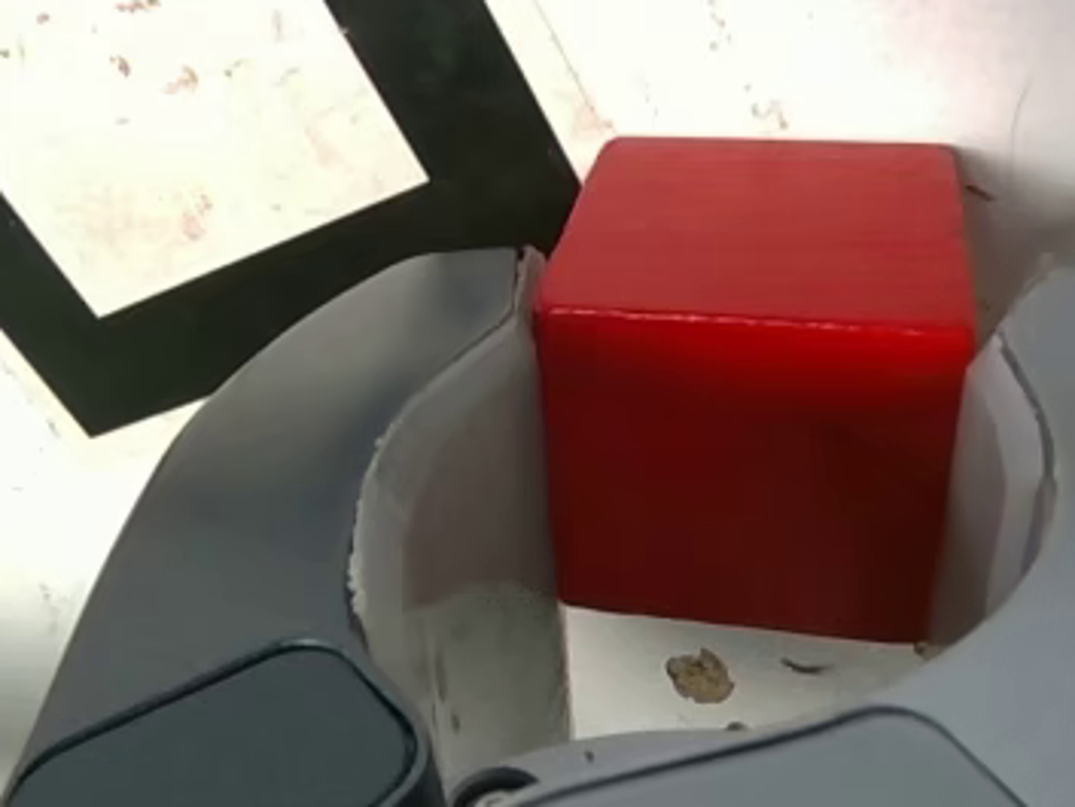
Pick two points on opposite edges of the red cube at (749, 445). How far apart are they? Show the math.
Actual size ≈ 5.4 cm
Opposite edges: (744, 626), (760, 142)
Size in the image = sqrt((760 - 744)^2 + (626 - 142)^2) = 484 px
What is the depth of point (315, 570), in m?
0.080
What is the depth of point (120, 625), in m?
0.078
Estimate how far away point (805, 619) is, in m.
0.122
